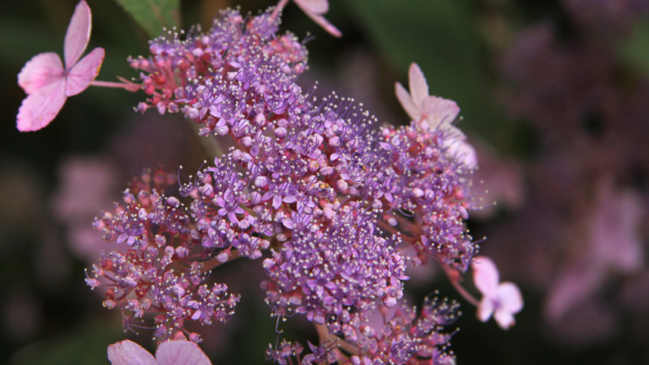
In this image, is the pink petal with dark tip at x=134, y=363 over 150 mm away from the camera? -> Yes
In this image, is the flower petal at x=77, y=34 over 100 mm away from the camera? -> Yes
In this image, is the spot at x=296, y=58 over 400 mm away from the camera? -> No
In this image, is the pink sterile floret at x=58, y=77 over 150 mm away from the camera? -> Yes
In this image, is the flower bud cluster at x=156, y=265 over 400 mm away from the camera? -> No
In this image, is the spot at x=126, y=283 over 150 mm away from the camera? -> Yes
